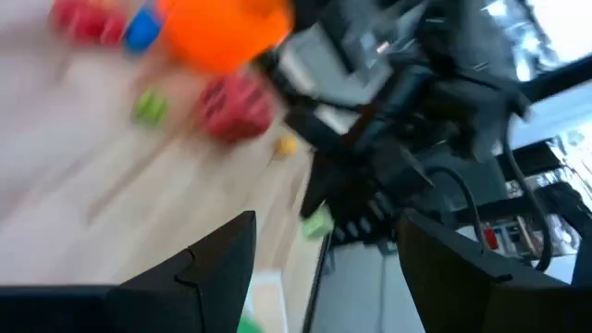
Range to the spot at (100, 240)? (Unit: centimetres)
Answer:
I'd estimate 28.2 centimetres.
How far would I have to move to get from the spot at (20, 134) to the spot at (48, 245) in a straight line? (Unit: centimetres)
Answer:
That's roughly 10.3 centimetres.
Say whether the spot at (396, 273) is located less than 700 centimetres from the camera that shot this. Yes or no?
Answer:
Yes
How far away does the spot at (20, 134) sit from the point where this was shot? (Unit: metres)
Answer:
The depth is 0.264 metres.
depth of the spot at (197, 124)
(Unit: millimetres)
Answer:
The camera is 431 millimetres from the spot at (197, 124).
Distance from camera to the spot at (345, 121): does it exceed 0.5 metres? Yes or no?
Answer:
Yes
